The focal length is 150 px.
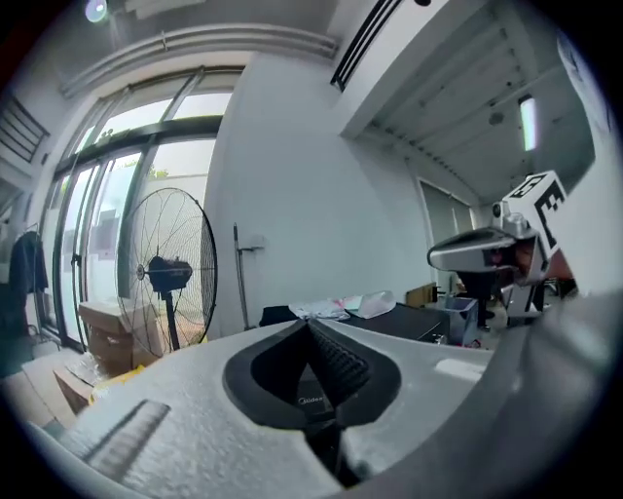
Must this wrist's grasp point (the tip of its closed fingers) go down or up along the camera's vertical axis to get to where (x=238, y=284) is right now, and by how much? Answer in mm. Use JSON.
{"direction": "down", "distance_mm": 180}

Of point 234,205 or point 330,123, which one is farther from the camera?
point 330,123

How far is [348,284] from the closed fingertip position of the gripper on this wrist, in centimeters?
108.4

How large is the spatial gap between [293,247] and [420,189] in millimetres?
1913

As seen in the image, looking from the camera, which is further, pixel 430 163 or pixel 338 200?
pixel 430 163

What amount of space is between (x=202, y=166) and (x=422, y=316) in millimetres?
2071

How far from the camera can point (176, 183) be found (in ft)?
3.769

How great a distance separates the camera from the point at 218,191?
91.8 centimetres

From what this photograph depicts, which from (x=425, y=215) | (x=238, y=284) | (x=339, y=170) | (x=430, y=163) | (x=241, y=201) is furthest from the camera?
(x=430, y=163)

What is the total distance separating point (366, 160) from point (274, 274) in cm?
149.6

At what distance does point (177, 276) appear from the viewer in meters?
0.581

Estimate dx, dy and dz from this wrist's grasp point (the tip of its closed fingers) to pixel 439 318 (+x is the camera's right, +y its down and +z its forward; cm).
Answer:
(43.0, 18.7, 25.8)

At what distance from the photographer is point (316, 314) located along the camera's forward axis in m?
0.511

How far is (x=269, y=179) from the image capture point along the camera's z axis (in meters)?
1.048

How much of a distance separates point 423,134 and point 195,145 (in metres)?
3.021

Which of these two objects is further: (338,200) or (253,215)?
(338,200)

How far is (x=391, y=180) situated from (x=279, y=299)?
1.711 m

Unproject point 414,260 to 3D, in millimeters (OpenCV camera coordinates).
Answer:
(1164, 157, 1420)

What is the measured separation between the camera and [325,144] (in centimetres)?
127.6

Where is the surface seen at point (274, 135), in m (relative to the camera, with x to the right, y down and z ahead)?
(-0.312, -0.992, 1.119)

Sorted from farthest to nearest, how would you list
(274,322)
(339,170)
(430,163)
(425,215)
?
(430,163)
(425,215)
(339,170)
(274,322)

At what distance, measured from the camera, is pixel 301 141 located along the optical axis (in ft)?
3.921

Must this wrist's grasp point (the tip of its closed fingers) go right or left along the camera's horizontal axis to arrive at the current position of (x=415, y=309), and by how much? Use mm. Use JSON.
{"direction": "right", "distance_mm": 417}

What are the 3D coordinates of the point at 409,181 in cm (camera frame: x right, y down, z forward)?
(133.2, -86.0, 163.7)

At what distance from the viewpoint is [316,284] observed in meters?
1.041

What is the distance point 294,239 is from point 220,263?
52.4 cm

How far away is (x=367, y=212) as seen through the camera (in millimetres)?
1289
